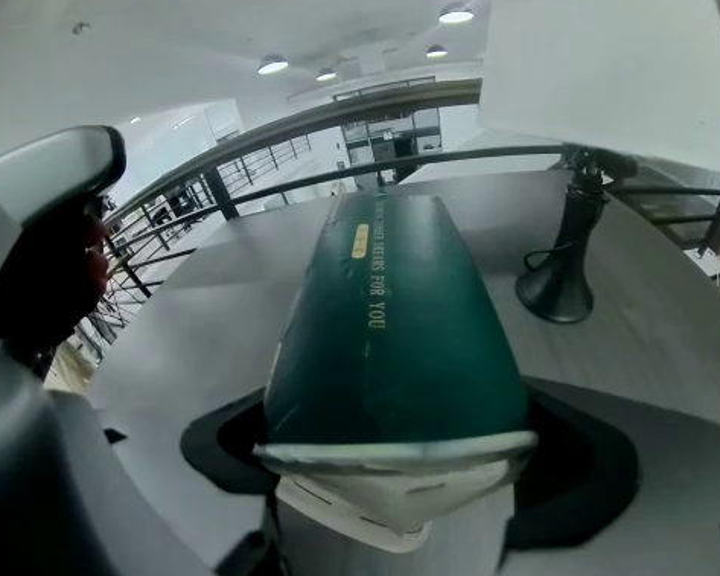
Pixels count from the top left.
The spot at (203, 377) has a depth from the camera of 28.8 cm.
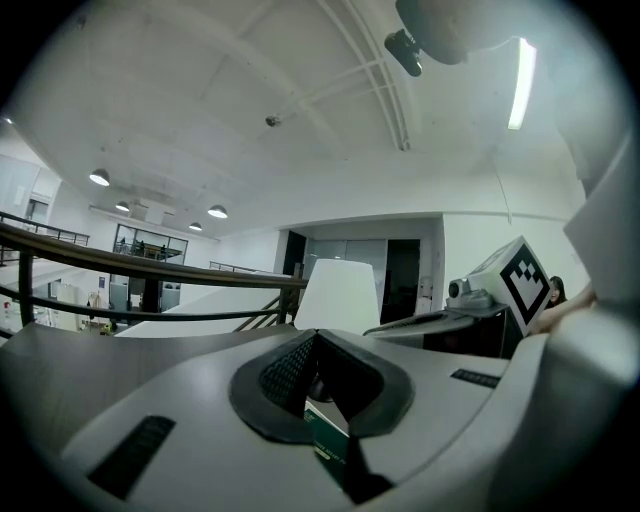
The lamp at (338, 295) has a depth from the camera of 29.6 cm.
